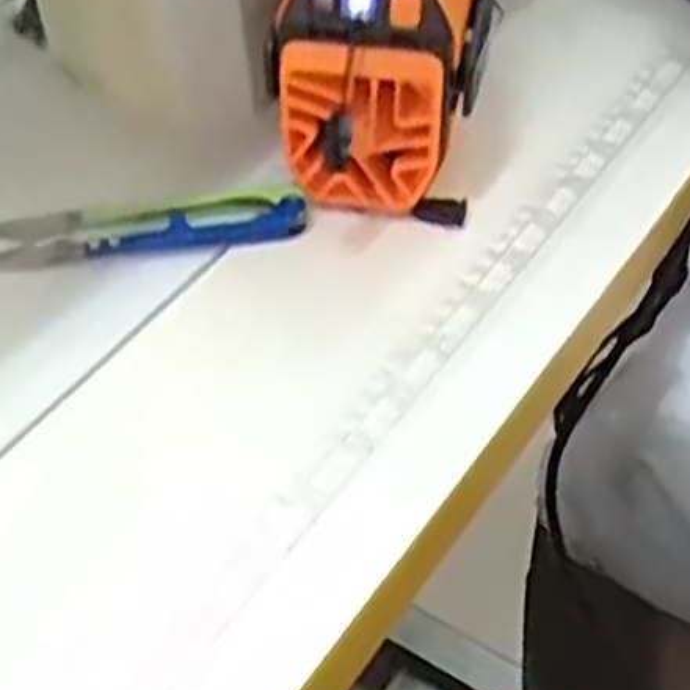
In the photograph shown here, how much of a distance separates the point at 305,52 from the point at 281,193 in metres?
0.060

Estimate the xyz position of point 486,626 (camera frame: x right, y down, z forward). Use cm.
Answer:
(13.2, 26.2, 104.7)

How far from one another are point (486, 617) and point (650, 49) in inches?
25.55

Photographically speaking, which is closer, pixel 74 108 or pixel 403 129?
pixel 403 129

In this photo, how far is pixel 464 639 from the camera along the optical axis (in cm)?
106.5

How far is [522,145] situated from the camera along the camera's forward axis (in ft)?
1.800

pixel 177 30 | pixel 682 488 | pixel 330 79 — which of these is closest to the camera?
pixel 330 79

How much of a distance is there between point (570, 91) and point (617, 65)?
0.083 ft

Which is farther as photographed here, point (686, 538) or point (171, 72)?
point (686, 538)

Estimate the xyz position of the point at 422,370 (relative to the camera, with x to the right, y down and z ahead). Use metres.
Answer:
(0.026, 0.009, 0.378)

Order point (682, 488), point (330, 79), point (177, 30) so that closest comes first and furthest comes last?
point (330, 79) → point (177, 30) → point (682, 488)

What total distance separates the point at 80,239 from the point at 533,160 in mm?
237

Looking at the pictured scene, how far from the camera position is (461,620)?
3.478 ft

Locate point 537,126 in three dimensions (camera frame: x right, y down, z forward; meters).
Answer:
(0.090, -0.101, 0.549)

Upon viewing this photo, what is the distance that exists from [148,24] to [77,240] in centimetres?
8.5

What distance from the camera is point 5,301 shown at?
396 mm

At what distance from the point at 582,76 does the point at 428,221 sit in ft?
0.505

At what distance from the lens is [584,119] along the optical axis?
1.759 ft

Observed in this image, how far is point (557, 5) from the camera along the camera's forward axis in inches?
20.93

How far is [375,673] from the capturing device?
3.499ft

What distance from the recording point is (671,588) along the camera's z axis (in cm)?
56.0

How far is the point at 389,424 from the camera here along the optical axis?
1.179 ft
